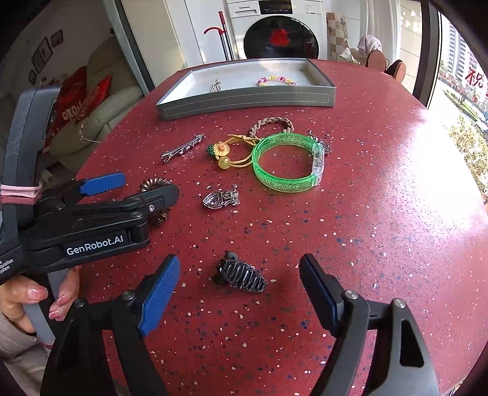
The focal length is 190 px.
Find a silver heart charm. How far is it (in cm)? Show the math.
Position in the image: (220, 199)
Endpoints: (202, 202), (238, 194)
Span in pixels = √((238 − 202)² + (202 − 194)²) = 37 px
Actual span ≈ 3.4 cm
Depth = focal length × actual span ÷ span in pixels = 190 × 3.4 ÷ 37 = 17.5 cm
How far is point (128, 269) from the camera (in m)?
0.150
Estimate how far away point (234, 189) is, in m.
0.179
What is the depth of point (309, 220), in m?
0.148
